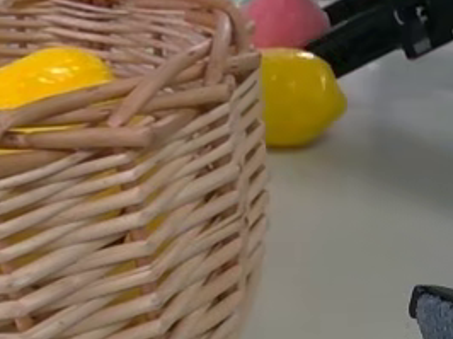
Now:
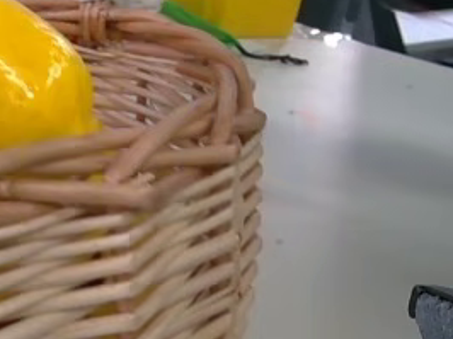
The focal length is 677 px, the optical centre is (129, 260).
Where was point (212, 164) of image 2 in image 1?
[206, 103]
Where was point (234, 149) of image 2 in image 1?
[226, 88]
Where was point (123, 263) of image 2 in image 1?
[132, 196]
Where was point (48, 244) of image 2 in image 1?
[65, 184]
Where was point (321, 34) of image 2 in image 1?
out of view
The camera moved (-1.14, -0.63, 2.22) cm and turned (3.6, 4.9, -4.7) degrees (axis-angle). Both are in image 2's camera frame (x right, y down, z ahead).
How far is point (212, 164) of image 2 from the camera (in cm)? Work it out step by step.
Match in image 1: (206, 103)
Lens distortion: small
Without the rotation = (206, 103) rotated by (-3.6, -4.9, 4.7) degrees = (158, 152)
Shift in x = 158 − 212 = -54 px
Pixels from centre = 158 − 129 = 29 px
Depth = (focal length × move right − pixels from centre × move ahead) ÷ shift = (677 × (-1.14) − 29 × 2.22) ÷ (-54) = (-771.78 − 64.38) ÷ (-54) = -836.16 ÷ (-54) = 15.5 cm
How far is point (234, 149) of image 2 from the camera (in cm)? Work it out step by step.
Match in image 1: (226, 88)
Lens distortion: small
Without the rotation = (226, 88) rotated by (-3.6, -4.9, 4.7) degrees = (178, 140)
Shift in x = 178 − 234 = -56 px
Pixels from centre = 178 − 129 = 49 px
Depth = (focal length × move right − pixels from centre × move ahead) ÷ shift = (677 × (-1.14) − 49 × 2.22) ÷ (-56) = (-771.78 − 108.78) ÷ (-56) = -880.56 ÷ (-56) = 15.7 cm
